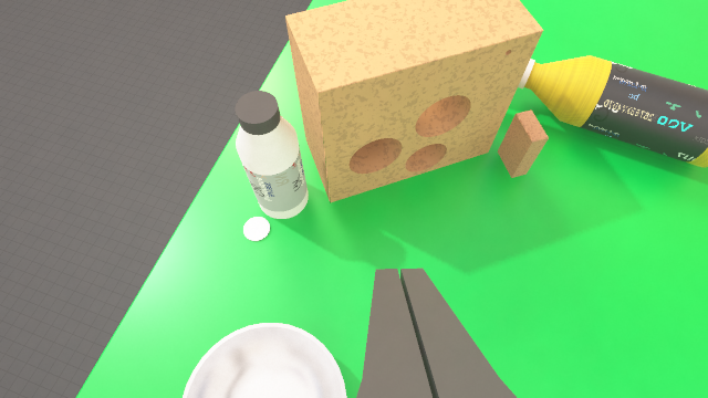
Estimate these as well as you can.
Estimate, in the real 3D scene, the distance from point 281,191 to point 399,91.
approximately 13.0 cm
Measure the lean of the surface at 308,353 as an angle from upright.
approximately 42°
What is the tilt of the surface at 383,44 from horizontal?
approximately 0°
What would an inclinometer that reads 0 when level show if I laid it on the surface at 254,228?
approximately 0°
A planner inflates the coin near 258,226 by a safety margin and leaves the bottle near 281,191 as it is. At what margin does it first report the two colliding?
approximately 0.5 cm
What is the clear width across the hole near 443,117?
approximately 5.0 cm
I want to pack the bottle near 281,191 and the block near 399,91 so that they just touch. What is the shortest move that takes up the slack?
approximately 1.6 cm
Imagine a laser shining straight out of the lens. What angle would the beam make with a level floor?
approximately 61°
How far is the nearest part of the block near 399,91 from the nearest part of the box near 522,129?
approximately 0.9 cm
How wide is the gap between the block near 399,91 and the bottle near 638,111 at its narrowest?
approximately 4.6 cm
